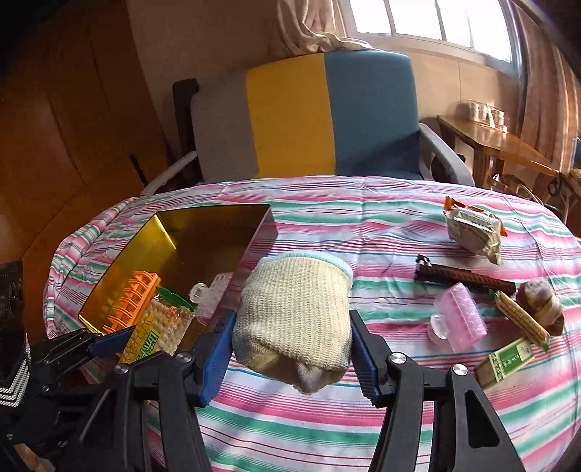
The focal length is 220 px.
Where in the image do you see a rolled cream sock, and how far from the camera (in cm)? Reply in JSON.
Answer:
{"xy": [294, 312], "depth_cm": 9.3}

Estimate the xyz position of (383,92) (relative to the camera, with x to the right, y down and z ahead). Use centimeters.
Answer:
(37.4, -64.9, 66.0)

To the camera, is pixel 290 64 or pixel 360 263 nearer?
pixel 360 263

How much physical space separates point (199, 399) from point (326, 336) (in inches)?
2.17

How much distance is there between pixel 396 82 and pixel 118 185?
1.567m

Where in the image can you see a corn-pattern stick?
(523, 320)

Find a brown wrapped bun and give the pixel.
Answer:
(543, 305)

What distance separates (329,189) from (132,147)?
142.0 cm

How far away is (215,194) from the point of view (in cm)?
50.7

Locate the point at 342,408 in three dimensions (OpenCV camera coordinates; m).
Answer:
(0.047, 0.136, 0.161)

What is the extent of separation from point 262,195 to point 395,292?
1.038 ft

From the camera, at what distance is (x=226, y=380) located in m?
0.197

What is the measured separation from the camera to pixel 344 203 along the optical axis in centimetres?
38.0

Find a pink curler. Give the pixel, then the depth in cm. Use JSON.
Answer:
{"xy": [459, 320], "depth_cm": 16.5}

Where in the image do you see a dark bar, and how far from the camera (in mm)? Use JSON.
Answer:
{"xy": [461, 277], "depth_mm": 206}

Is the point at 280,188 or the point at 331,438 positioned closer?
the point at 331,438

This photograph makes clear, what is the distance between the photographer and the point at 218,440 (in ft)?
0.488

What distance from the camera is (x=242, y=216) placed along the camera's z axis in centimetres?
35.0

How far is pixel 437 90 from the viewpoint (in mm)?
737

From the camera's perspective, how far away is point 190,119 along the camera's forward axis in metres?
1.015

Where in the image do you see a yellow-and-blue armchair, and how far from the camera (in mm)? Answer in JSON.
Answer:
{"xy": [312, 116], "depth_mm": 807}

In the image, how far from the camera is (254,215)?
0.342 metres
